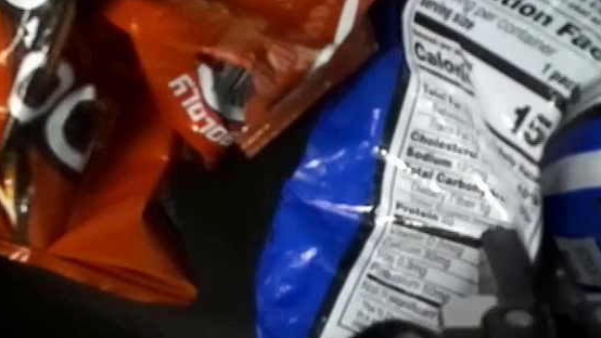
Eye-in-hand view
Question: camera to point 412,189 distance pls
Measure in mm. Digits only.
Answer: 159

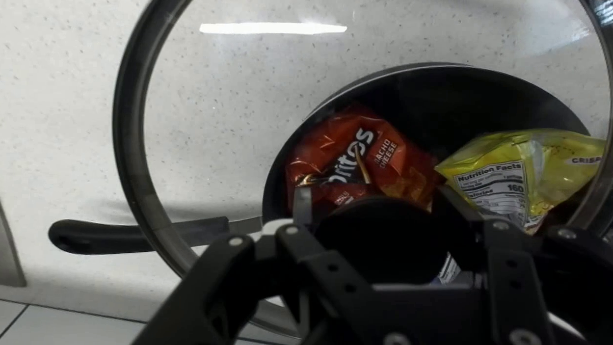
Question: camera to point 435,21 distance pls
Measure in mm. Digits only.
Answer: 281

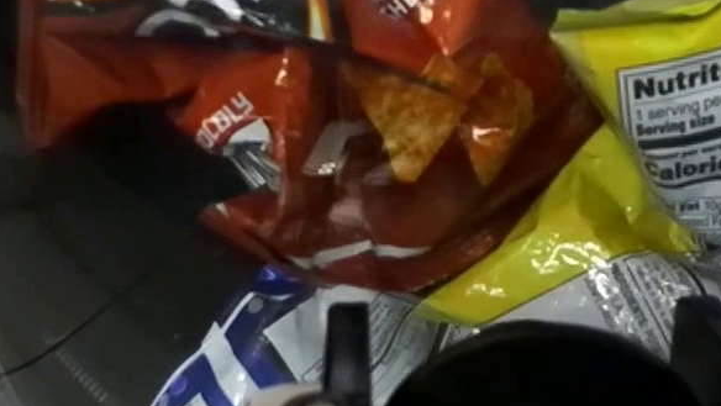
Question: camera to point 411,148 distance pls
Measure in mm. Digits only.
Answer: 223

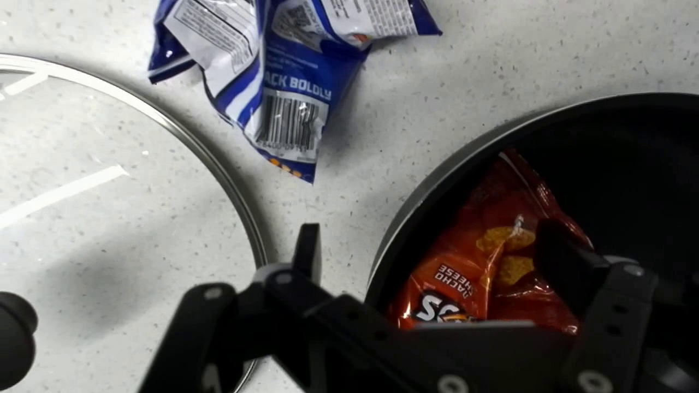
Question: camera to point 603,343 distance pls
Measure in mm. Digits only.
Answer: 79

